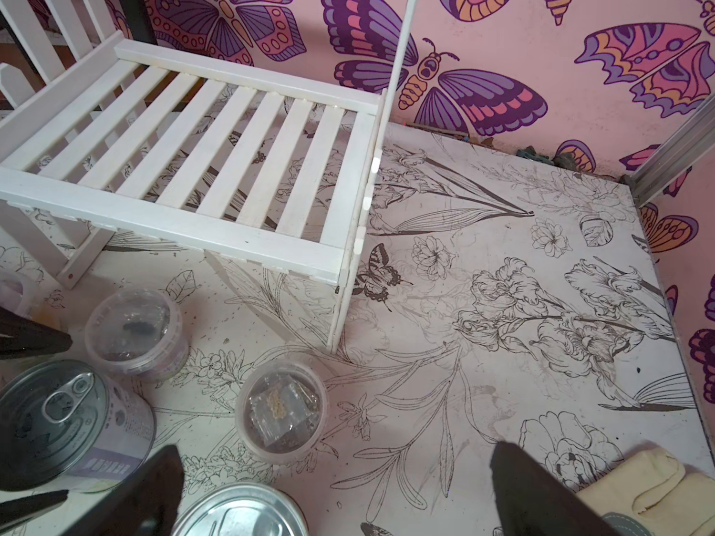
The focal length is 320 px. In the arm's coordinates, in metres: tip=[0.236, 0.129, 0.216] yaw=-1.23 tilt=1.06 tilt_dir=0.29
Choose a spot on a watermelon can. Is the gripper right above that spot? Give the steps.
Watermelon can: at (241, 530)
Spot straight below the gripper: (319, 497)
Offset right in the image ≈ -0.041 m
Offset up in the image ≈ -0.017 m
Image right, in the arm's axes = (cos(yaw), sin(yaw)) = (cos(-1.23), sin(-1.23)) = (0.334, -0.942)
Image up, in the arm's axes = (-sin(yaw), cos(yaw)) = (0.942, 0.334)
Move = offset right · image right + offset up · image up = -0.041 · (0.334, -0.942) + (-0.017) · (0.942, 0.334) = (-0.030, 0.033) m
Target = tip + move = (0.236, 0.129) + (-0.030, 0.033) = (0.206, 0.162) m
Distance to move = √((-0.030)² + 0.033²) = 0.045 m
Lined up (within 0.02 m)? 0.045 ≥ 0.02, so no
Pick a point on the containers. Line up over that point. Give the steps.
Containers: at (133, 332)
Spot straight below the gripper: (319, 497)
Offset right in the image ≈ -0.158 m
Offset up in the image ≈ 0.103 m
Image right, in the arm's axes = (cos(yaw), sin(yaw)) = (cos(-1.23), sin(-1.23)) = (0.334, -0.942)
Image up, in the arm's axes = (-sin(yaw), cos(yaw)) = (0.942, 0.334)
Move = offset right · image right + offset up · image up = -0.158 · (0.334, -0.942) + 0.103 · (0.942, 0.334) = (0.044, 0.183) m
Target = tip + move = (0.236, 0.129) + (0.044, 0.183) = (0.280, 0.312) m
Distance to move = √(0.044² + 0.183²) = 0.188 m
Lined up before moving (within 0.02 m)? 0.188 ≥ 0.02, so no
